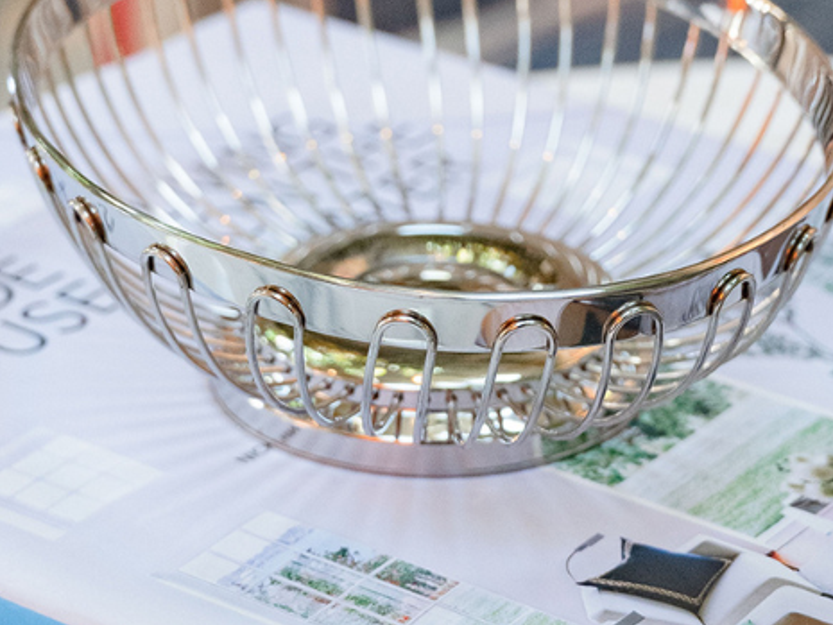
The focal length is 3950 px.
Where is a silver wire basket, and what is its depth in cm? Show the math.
Location: (430, 163)
Edges: (17, 104), (830, 221)
Size in the image = sqrt((830 - 17)^2 + (221 - 104)^2) = 821 px
Actual size: about 19.2 cm
Distance = focal length * actual size / size in the image = 3950 * 19.2 / 821 = 92.4 cm
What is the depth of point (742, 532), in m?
0.804
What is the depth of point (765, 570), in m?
0.790
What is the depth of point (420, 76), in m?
0.990
